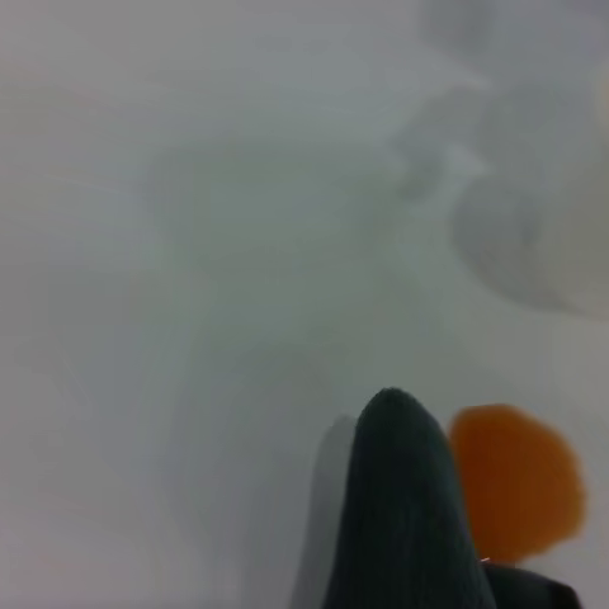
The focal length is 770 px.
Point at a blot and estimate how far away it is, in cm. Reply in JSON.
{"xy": [518, 480], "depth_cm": 25.3}
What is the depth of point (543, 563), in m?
0.24
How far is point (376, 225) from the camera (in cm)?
30.3
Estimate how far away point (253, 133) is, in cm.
32.2
